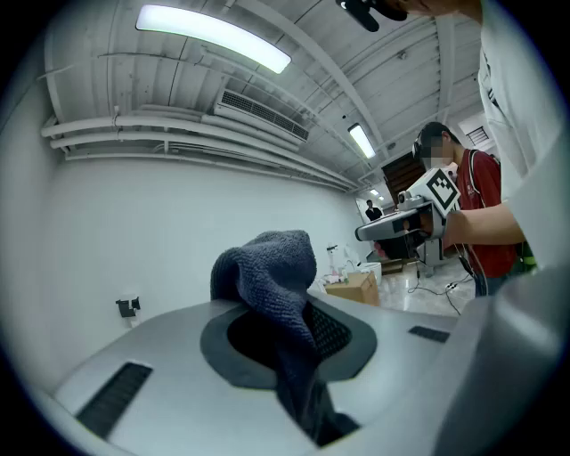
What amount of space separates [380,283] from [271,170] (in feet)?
9.833

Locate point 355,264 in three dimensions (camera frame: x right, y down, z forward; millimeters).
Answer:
(1444, 781, 2519)

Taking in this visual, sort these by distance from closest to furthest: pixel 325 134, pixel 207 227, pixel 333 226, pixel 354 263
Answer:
pixel 207 227 < pixel 325 134 < pixel 354 263 < pixel 333 226

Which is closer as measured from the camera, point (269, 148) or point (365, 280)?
point (365, 280)

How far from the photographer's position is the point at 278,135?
1590 millimetres

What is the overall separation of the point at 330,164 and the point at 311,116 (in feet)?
5.084

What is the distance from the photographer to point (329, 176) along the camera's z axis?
294.2 cm

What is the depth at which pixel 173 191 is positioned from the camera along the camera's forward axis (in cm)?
114.2

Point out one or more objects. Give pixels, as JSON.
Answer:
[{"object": "cloth", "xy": [278, 272]}]

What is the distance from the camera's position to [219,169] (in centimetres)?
159.5

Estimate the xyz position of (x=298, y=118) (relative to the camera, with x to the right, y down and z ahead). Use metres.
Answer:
(0.195, -1.562, 1.629)

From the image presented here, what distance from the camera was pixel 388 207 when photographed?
15.086 feet

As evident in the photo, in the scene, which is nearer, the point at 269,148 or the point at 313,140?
the point at 269,148

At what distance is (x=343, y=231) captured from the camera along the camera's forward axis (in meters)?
3.262

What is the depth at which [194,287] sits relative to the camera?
40.05 inches

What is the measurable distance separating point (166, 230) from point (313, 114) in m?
2.288

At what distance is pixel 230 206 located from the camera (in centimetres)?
154.1

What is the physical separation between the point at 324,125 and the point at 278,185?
1262 mm
